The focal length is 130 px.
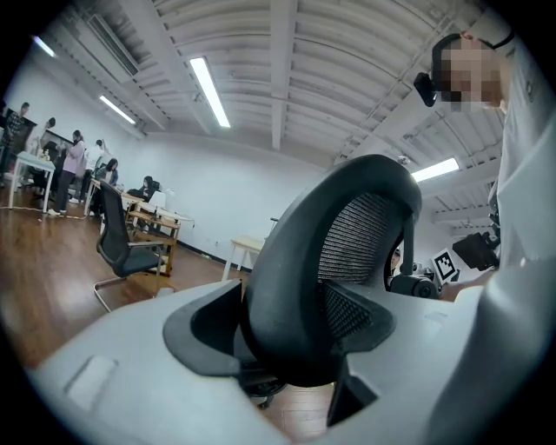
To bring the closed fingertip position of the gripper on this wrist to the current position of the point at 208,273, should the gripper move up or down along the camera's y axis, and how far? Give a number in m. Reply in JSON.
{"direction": "down", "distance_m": 0.820}

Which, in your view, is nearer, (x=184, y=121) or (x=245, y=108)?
(x=245, y=108)

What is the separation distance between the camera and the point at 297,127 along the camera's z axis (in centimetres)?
214.3

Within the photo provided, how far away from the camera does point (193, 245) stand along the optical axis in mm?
2498

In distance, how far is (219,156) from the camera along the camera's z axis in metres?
2.600

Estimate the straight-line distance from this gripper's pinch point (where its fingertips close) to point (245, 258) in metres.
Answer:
2.603

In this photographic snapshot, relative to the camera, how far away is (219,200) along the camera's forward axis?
2.566m

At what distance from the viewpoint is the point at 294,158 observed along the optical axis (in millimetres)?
2589

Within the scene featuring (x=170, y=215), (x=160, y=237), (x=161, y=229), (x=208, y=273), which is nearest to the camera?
(x=160, y=237)

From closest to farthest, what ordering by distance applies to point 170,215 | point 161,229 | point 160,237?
point 160,237 → point 170,215 → point 161,229

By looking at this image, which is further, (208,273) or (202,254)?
(202,254)

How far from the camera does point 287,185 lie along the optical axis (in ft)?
8.677

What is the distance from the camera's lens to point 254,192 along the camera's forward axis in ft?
8.551

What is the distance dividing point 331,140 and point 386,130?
108.8cm

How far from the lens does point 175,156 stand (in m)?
2.548

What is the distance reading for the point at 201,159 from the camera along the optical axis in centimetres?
257.8

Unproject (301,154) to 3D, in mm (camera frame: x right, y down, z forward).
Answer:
(499, -1402, 2598)

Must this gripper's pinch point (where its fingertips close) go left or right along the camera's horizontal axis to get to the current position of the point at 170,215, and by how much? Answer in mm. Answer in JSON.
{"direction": "left", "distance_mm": 1569}

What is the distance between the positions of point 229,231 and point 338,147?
9.128 ft

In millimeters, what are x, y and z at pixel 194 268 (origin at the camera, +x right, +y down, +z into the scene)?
(-1365, 799, 1830)

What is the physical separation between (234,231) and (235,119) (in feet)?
7.766

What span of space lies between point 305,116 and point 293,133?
547 millimetres

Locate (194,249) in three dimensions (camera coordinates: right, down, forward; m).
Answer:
(-1.816, 0.631, 2.497)

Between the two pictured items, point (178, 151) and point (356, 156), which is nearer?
point (356, 156)

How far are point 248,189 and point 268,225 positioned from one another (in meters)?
0.830

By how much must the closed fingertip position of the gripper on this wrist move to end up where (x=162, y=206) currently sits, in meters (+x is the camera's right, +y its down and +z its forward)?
(-1.437, -0.217, 1.178)

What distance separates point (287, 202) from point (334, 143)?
1.498 metres
